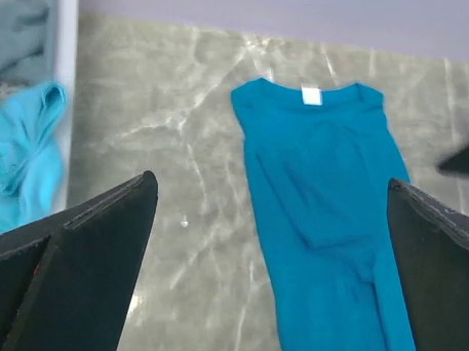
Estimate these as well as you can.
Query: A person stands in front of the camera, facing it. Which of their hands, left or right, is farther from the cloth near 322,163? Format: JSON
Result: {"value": "right"}
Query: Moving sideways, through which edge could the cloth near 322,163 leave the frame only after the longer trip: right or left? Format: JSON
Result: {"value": "left"}
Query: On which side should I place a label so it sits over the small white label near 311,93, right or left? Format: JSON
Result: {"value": "right"}
